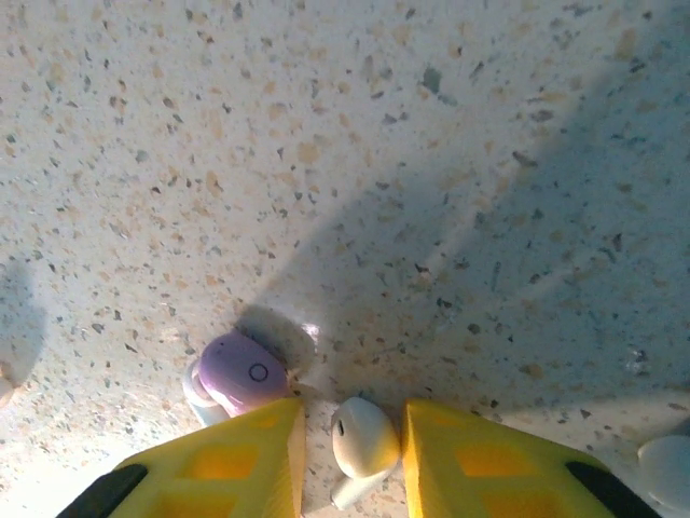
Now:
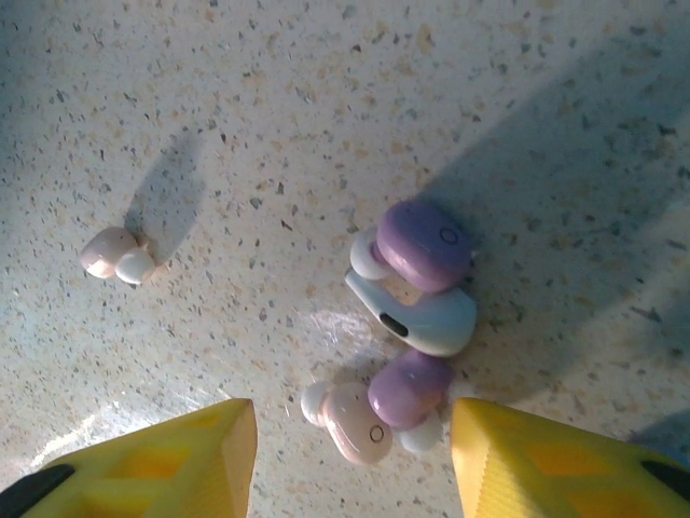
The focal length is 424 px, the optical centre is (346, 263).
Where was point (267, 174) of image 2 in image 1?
[102, 302]
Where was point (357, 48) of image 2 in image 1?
[156, 189]
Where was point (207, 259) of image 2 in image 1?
[64, 380]
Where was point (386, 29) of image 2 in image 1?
[178, 174]
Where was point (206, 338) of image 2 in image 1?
[81, 452]
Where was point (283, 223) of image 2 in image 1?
[127, 346]
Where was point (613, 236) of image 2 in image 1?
[401, 354]
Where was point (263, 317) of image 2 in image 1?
[130, 431]
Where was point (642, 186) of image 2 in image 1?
[413, 313]
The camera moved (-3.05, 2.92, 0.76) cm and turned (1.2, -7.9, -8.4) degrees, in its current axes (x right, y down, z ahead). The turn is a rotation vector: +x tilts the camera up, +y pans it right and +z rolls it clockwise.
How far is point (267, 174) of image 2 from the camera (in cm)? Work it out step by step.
Same point in image 1: (102, 302)
Lens distortion: small
With the camera's turn undone = (102, 302) rotated by (-1.2, 7.9, 8.4) degrees = (171, 278)
Disparity in y = 278 - 174 = 104 px
Pixels from centre = 278 - 263 = 15 px
Depth = (focal length * move down - pixels from centre * move ahead) / disparity = (424 * 2.92 - 15 * 0.76) / 104 = (1238.08 - 11.4) / 104 = 1226.68 / 104 = 11.8 cm
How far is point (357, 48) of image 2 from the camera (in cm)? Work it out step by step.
Same point in image 1: (156, 189)
Lens distortion: small
With the camera's turn undone = (156, 189) rotated by (-1.2, 7.9, 8.4) degrees = (234, 180)
Disparity in y = 180 - 48 = 132 px
Pixels from centre = 180 - 263 = -83 px
Depth = (focal length * move down - pixels from centre * move ahead) / disparity = (424 * 2.92 - (-83) * 0.76) / 132 = (1238.08 - (-63.08)) / 132 = 1301.16 / 132 = 9.9 cm
